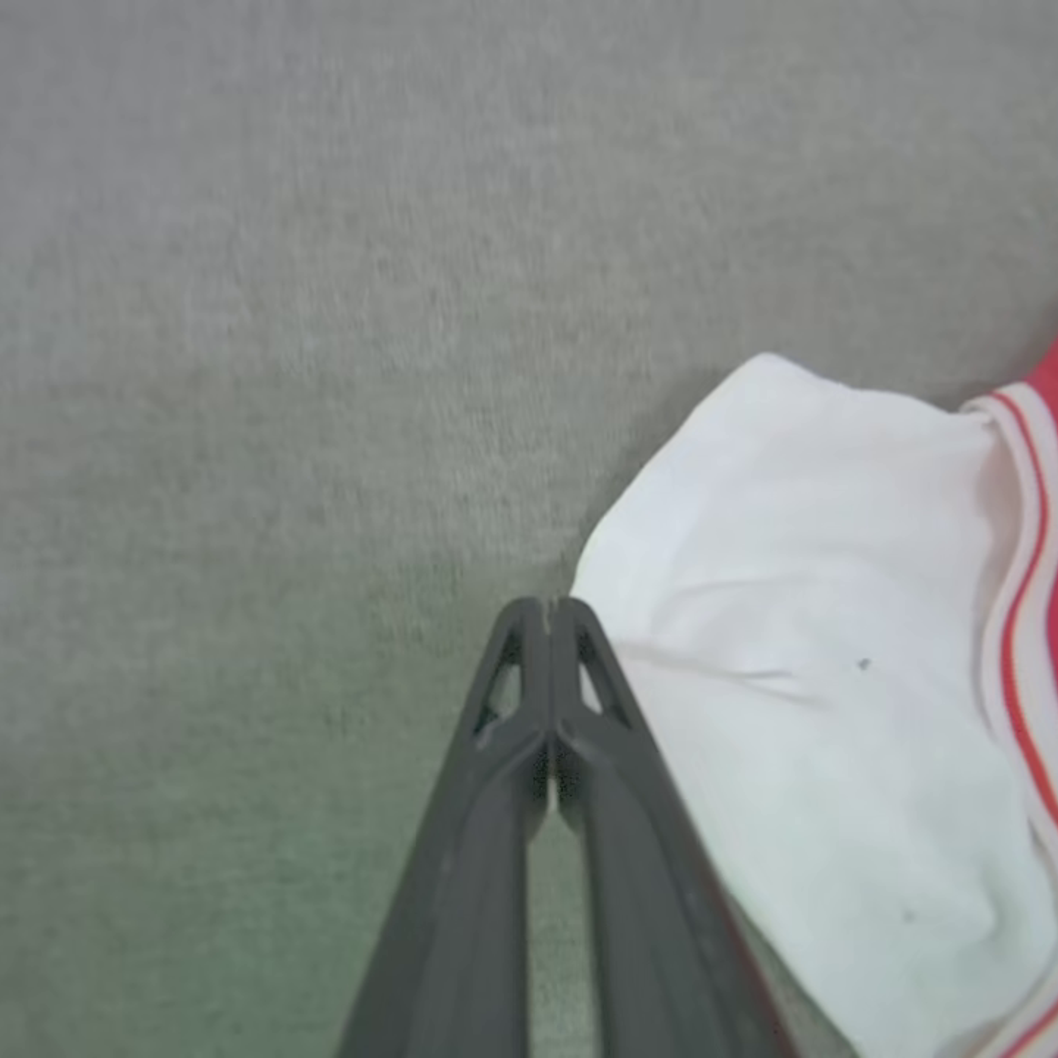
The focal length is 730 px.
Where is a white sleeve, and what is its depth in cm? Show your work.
Pixel: (822, 707)
Endpoints: (722, 384), (1039, 984)
Span in pixels = √((1039 - 722)² + (984 - 384)²) = 679 px
Real span ≈ 12.8 cm
Distance from the camera = focal length · real span / span in pixels = 730 · 12.8 / 679 = 13.8 cm
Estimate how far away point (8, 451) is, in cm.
15.0
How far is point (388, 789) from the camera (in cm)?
13.6
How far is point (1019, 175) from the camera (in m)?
0.195
